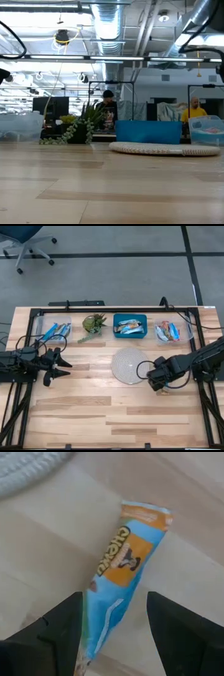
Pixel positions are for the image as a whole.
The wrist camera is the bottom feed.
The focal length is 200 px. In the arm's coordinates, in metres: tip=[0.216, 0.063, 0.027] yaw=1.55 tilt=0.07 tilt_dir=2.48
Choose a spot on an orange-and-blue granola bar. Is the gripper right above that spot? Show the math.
Orange-and-blue granola bar: at (127, 570)
Spot straight below the gripper: (113, 589)
Offset right in the picture ≈ 0.009 m
Offset up in the picture ≈ 0.011 m
Picture right, in the arm's axes = (cos(yaw), sin(yaw)) = (cos(1.55), sin(1.55)) = (0.021, 1.000)
Picture up, in the arm's axes = (-sin(yaw), cos(yaw)) = (-1.000, 0.021)
Move = offset right × picture right + offset up × picture up = 0.009 × (0.021, 1.000) + 0.011 × (-1.000, 0.021) = (-0.011, 0.009) m
Goal = tip + move = (0.216, 0.063) + (-0.011, 0.009) = (0.205, 0.072) m
Length of the move = √((-0.011)² + 0.009²) = 0.014 m
Lined up (within 0.02 m)? 0.014 < 0.02, so yes
